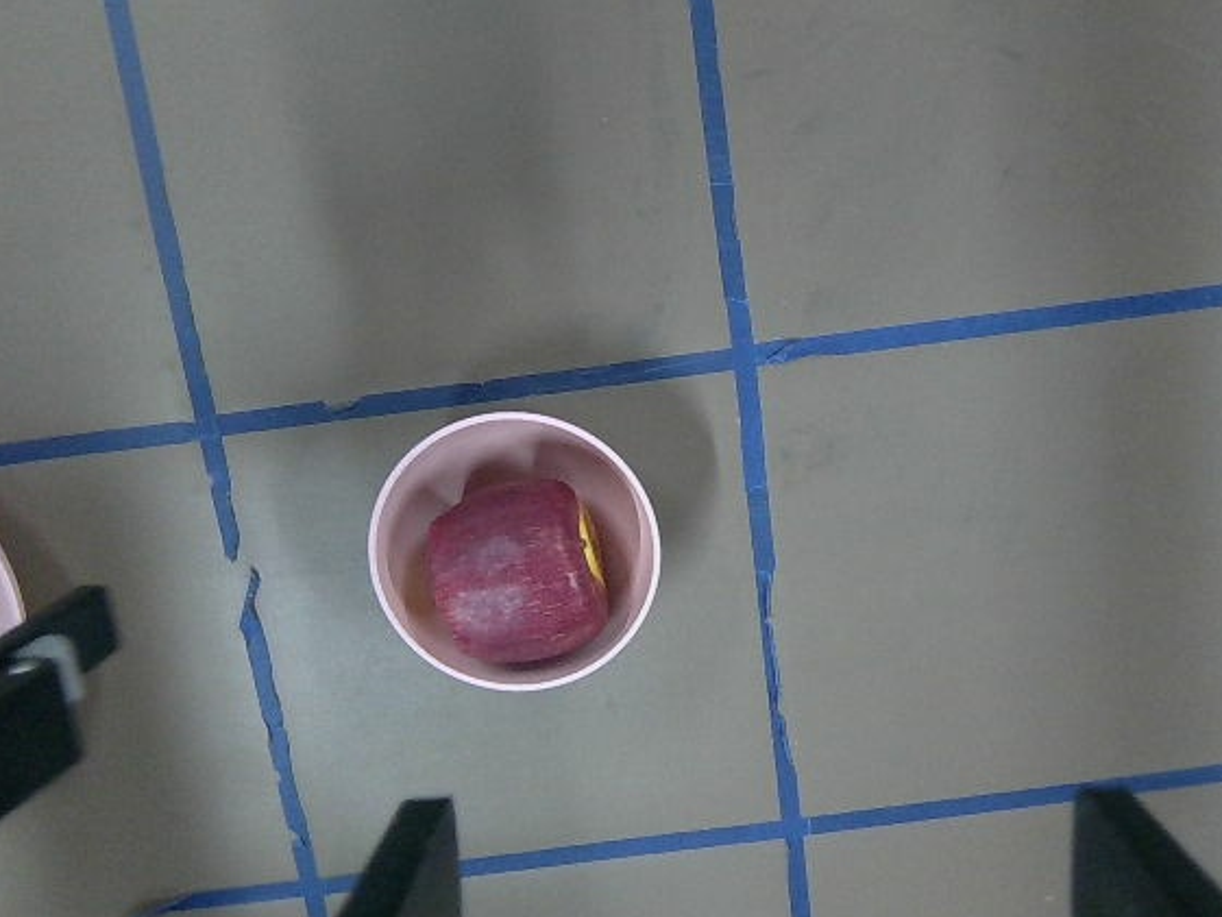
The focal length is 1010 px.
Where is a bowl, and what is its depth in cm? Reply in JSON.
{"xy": [473, 454], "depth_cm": 45.7}
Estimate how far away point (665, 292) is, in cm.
44.5
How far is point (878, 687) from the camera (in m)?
0.485
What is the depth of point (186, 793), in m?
0.490
